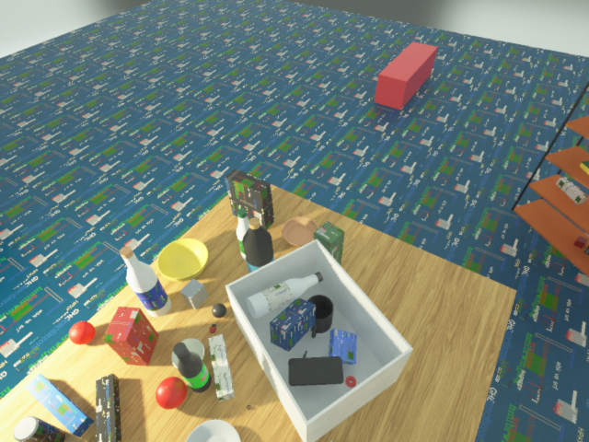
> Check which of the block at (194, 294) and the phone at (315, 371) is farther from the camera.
the block
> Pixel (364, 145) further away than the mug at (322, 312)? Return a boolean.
true
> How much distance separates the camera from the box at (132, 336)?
95.2 cm
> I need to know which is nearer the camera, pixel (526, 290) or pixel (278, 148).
pixel (526, 290)
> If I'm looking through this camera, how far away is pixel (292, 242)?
133.7 cm
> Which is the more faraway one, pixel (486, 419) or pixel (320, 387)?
pixel (486, 419)
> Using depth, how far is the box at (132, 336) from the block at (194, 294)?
22.6 cm
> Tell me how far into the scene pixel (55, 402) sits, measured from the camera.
95.1 cm
